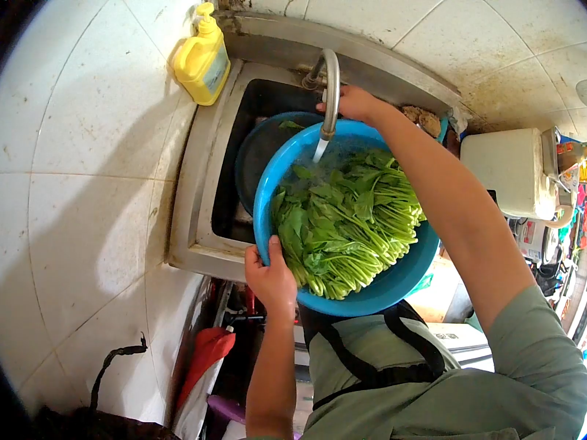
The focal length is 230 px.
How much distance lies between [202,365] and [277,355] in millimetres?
515

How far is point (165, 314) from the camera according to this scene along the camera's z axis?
53.4 cm

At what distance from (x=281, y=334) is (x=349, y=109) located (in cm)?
42.5

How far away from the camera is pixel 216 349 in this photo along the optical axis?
2.302ft

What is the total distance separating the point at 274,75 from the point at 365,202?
387 millimetres

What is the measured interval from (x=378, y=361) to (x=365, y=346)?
0.193 ft

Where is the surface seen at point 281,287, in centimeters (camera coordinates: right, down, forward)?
(-2.0, 11.1, 35.9)

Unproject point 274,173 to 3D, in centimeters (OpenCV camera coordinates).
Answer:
(-3.5, -8.4, 40.5)

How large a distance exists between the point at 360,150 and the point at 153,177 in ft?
1.40

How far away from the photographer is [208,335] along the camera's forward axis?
0.79m

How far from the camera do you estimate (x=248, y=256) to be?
0.39 meters

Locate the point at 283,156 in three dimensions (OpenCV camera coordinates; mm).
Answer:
(-20, -118, 407)

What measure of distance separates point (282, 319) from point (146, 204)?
331 mm

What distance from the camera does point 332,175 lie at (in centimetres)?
44.6

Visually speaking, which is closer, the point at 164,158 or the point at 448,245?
the point at 448,245

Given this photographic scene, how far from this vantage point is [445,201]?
0.782 feet

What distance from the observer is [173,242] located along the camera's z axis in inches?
19.47

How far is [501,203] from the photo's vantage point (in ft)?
1.31

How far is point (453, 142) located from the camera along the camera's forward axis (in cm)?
53.1
